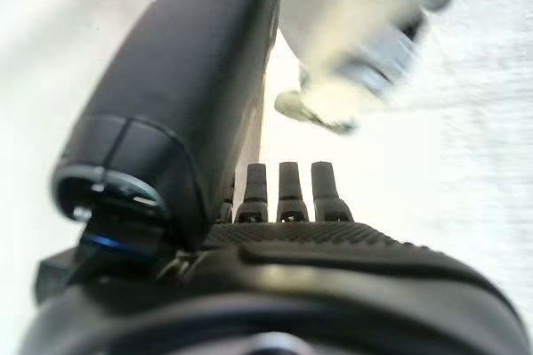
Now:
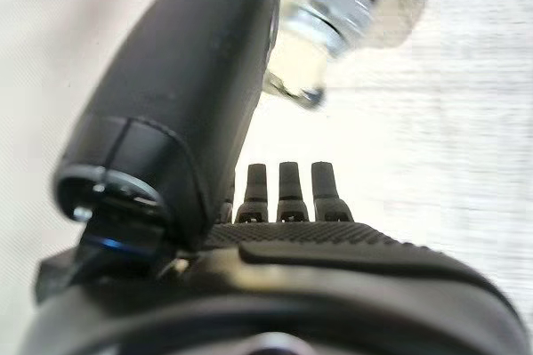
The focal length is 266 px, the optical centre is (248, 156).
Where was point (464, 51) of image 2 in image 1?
[498, 61]
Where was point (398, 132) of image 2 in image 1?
[438, 149]
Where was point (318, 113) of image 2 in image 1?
[350, 136]
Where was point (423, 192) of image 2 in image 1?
[472, 209]
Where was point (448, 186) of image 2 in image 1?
[498, 201]
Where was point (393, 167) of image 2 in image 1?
[437, 186]
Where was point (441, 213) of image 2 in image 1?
[493, 230]
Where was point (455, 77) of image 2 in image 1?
[492, 89]
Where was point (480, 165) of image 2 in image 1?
[529, 177]
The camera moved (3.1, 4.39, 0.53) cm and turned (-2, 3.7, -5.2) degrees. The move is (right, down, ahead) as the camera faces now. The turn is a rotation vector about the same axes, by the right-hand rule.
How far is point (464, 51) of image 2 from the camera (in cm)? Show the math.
Same point in image 1: (498, 61)
Lens distortion: small
Corrected for the turn = (498, 61) rotated by (2, -3.7, 5.2) degrees = (477, 78)
Shift in y = 78 − 51 = 27 px
Pixels from centre = 78 − 156 = -78 px
Depth = (focal length × move down − pixels from centre × move ahead) ÷ shift = (266 × 4.39 − (-78) × 0.53) ÷ 27 = (1167.74 − (-41.34)) ÷ 27 = 1209.08 ÷ 27 = 44.8 cm
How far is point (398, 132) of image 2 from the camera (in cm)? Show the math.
Same point in image 1: (438, 149)
Lens distortion: small
Corrected for the turn = (438, 149) rotated by (2, -3.7, 5.2) degrees = (414, 156)
Shift in y = 156 − 132 = 24 px
Pixels from centre = 156 − 156 = 0 px
Depth = (focal length × move down − pixels from centre × move ahead) ÷ shift = (266 × 4.39 − 0 × 0.53) ÷ 24 = (1167.74 − 0) ÷ 24 = 1167.74 ÷ 24 = 48.7 cm
